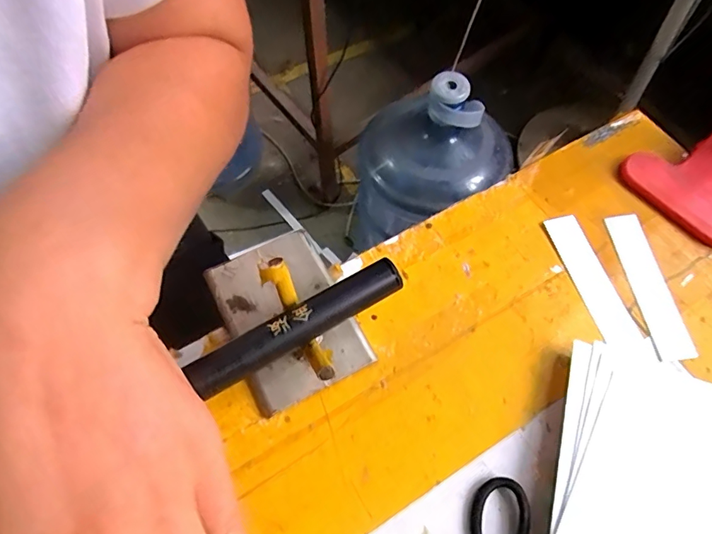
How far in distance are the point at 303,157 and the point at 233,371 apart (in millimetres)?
1048

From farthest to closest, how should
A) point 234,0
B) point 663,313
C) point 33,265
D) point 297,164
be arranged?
point 297,164
point 234,0
point 663,313
point 33,265

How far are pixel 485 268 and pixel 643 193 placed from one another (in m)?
0.109

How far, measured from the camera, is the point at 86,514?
13.3 centimetres

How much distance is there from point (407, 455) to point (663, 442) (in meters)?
0.113

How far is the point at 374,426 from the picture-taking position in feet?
0.705

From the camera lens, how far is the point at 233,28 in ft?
0.896

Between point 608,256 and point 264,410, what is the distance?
0.652ft

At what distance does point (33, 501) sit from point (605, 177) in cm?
30.5

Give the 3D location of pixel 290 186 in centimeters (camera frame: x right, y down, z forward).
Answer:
(-15.6, -19.2, 113.6)

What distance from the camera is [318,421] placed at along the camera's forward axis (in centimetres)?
21.5

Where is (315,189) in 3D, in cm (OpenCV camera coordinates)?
(-9.5, -18.6, 113.6)

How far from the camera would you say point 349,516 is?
7.77 inches

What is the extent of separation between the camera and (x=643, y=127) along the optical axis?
0.299 metres

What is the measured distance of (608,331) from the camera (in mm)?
237

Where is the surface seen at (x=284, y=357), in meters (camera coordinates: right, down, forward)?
(-0.033, 0.043, 0.222)

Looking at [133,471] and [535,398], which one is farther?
[535,398]

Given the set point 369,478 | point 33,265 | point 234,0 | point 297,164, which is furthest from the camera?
point 297,164

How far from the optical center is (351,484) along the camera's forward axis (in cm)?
20.3

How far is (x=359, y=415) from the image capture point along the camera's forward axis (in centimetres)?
21.7

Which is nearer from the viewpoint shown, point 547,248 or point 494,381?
point 494,381

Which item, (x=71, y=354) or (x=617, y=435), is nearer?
(x=71, y=354)

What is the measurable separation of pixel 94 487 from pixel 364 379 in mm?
119
